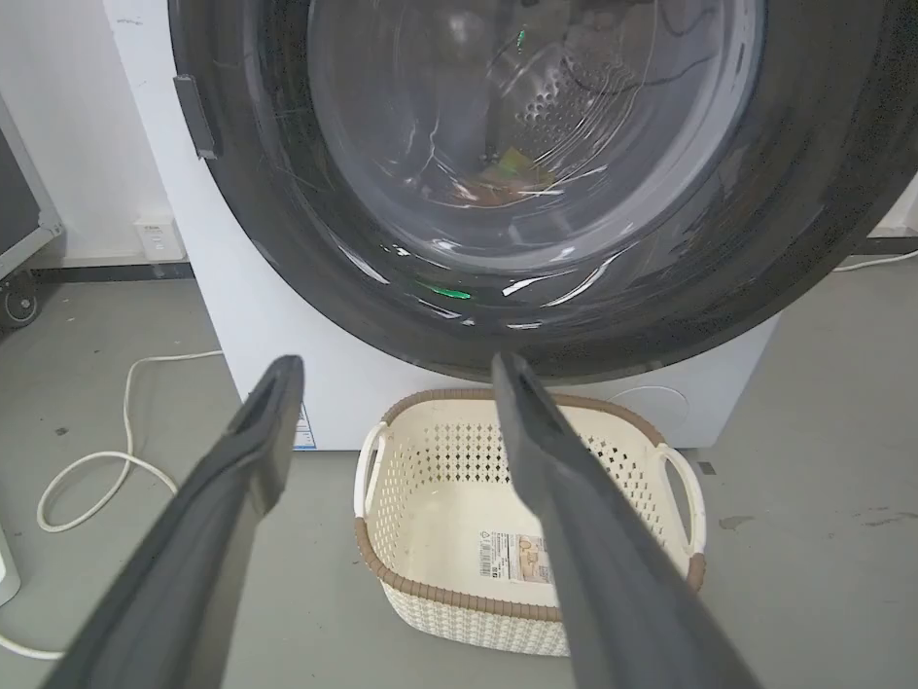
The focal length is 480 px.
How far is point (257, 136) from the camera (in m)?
0.382
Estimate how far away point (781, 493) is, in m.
0.590
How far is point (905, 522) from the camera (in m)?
0.541
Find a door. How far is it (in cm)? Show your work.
Location: (835, 194)
Edge pixels: (221, 192), (901, 192)
Size in the image = 901 − 221 = 680 px
Physical size ≈ 51.4 cm
Depth = focal length × physical size ÷ size in the image = 480 × 51.4 ÷ 680 = 36.3 cm
